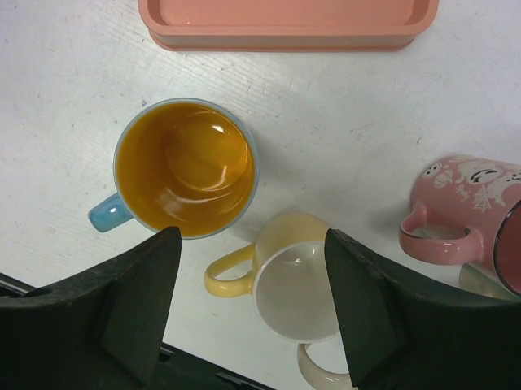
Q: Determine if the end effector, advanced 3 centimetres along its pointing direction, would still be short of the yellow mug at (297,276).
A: yes
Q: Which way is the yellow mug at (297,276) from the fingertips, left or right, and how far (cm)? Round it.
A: right 4 centimetres
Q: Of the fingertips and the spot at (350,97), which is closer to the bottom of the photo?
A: the fingertips
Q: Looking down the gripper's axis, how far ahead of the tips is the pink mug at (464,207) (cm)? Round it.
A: ~6 centimetres
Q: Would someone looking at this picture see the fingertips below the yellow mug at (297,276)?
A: no
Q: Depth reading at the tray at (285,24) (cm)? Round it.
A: ~26 centimetres
